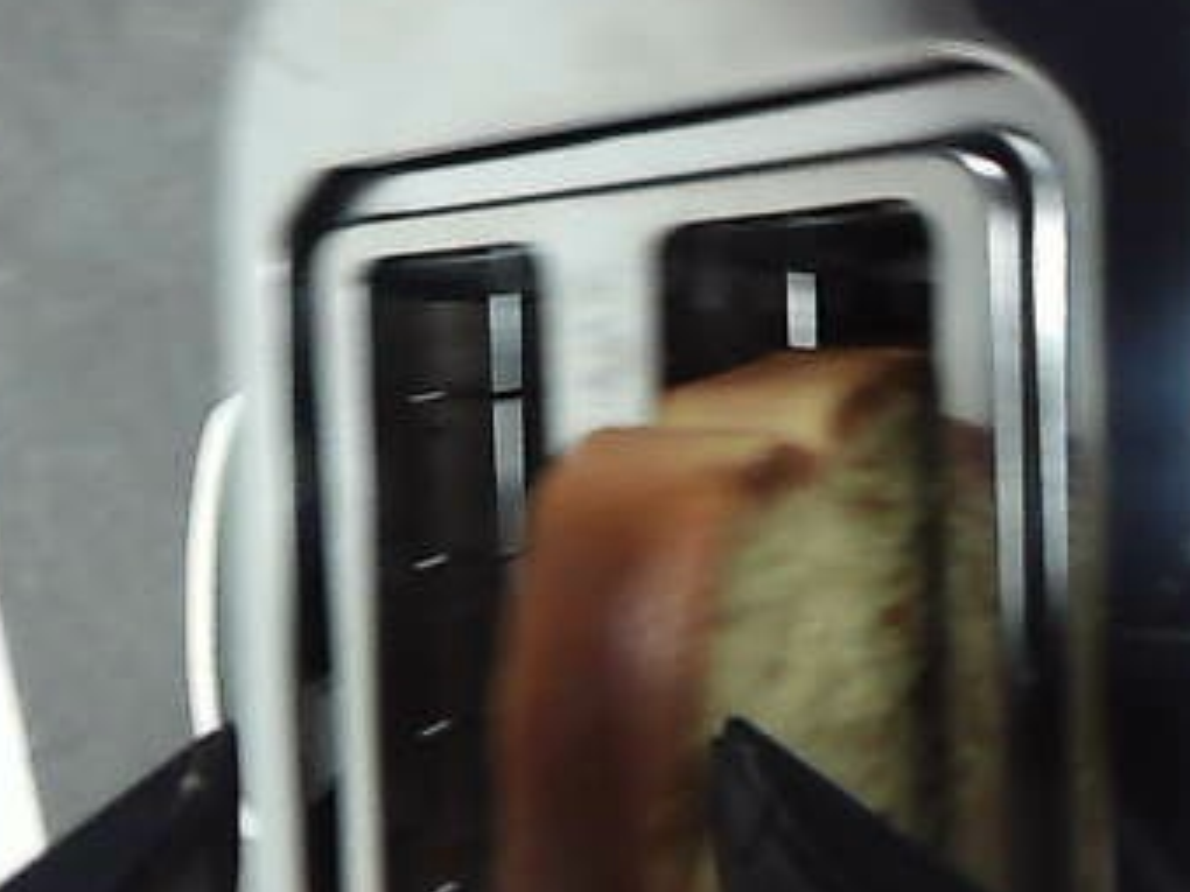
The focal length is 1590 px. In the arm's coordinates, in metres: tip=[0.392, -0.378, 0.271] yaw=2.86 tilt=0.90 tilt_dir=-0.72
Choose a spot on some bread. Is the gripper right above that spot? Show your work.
Bread: pixel (726, 557)
Spot straight below the gripper: (660, 799)
Error right in the picture ≈ 0.000 m
Error up in the picture ≈ 0.021 m
Picture right, in the arm's axes = (cos(yaw), sin(yaw)) = (cos(2.86), sin(2.86)) = (-0.961, 0.278)
Picture up, in the arm's axes = (-sin(yaw), cos(yaw)) = (-0.278, -0.961)
Move = error right × picture right + error up × picture up = 0.000 × (-0.961, 0.278) + 0.021 × (-0.278, -0.961) = (-0.006, -0.020) m
Target = tip + move = (0.392, -0.378) + (-0.006, -0.020) = (0.386, -0.398) m
Distance to move = √((-0.006)² + (-0.020)²) = 0.021 m
Lined up (within 0.02 m)? 0.021 ≥ 0.02, so no
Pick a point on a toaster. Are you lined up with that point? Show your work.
Toaster: pixel (897, 8)
Spot straight below the gripper: (660, 799)
Error right in the picture ≈ -0.004 m
Error up in the picture ≈ 0.075 m
Picture right, in the arm's axes = (cos(yaw), sin(yaw)) = (cos(2.86), sin(2.86)) = (-0.961, 0.278)
Picture up, in the arm's axes = (-sin(yaw), cos(yaw)) = (-0.278, -0.961)
Move = error right × picture right + error up × picture up = -0.004 × (-0.961, 0.278) + 0.075 × (-0.278, -0.961) = (-0.017, -0.073) m
Target = tip + move = (0.392, -0.378) + (-0.017, -0.073) = (0.375, -0.451) m
Distance to move = √((-0.017)² + (-0.073)²) = 0.075 m
Lined up (within 0.02 m)? 0.075 ≥ 0.02, so no
